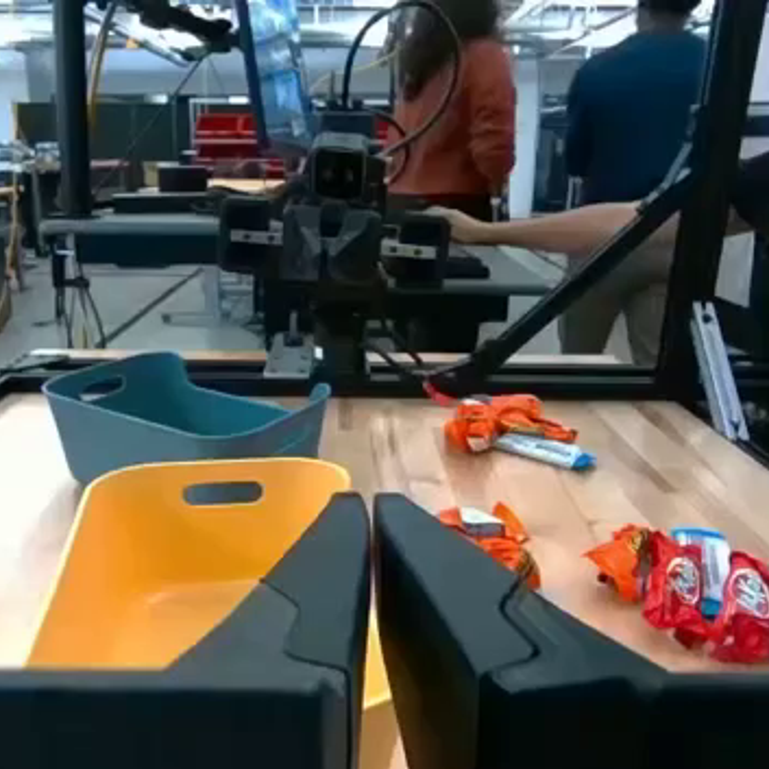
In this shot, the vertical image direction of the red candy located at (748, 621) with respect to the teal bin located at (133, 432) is down.
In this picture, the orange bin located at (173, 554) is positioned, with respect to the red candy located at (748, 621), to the left.
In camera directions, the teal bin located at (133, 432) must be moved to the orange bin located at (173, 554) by 4.0 centimeters right, 6.8 centimeters down and 6.9 centimeters back.
